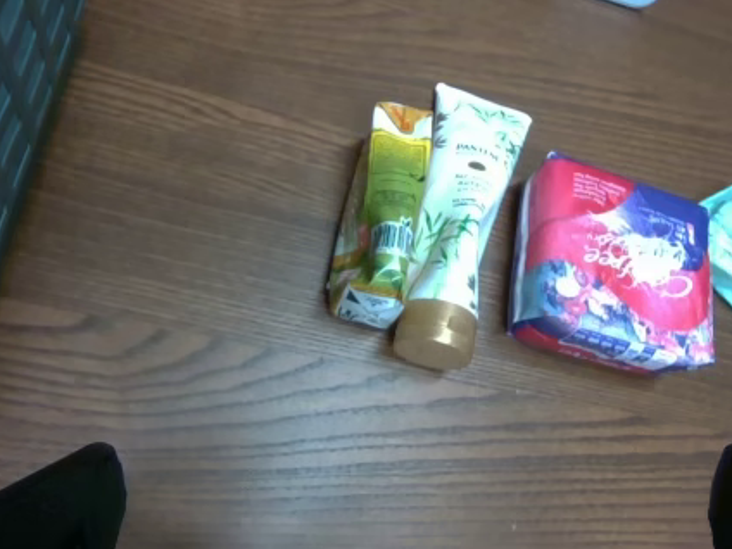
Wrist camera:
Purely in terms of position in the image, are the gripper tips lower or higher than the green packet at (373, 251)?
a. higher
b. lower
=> b.
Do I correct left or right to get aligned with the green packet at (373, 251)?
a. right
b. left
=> b.
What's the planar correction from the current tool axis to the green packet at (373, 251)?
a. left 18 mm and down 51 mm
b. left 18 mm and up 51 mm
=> a.
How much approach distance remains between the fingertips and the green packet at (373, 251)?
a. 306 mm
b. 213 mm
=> b.
